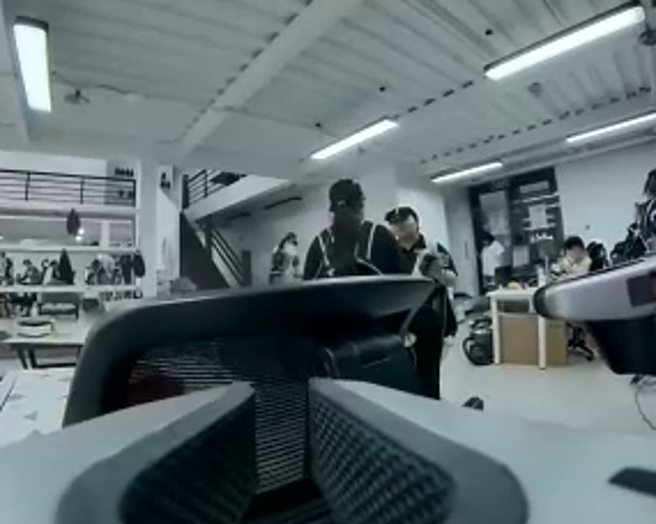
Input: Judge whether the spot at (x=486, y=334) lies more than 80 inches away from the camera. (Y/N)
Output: Y.
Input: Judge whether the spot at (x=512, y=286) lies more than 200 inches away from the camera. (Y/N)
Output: N.
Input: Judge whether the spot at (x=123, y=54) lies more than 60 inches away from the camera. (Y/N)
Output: Y.
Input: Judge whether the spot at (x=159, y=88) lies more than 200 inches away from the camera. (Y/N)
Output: N.
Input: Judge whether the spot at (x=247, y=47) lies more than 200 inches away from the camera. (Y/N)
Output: N.
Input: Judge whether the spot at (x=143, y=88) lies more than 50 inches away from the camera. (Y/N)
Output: Y.
